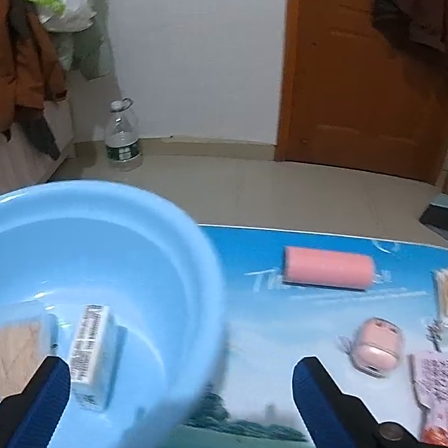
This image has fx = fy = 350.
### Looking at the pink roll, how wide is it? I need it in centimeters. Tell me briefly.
3.2 cm wide.

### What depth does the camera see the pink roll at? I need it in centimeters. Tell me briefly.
Maybe 29.5 cm.

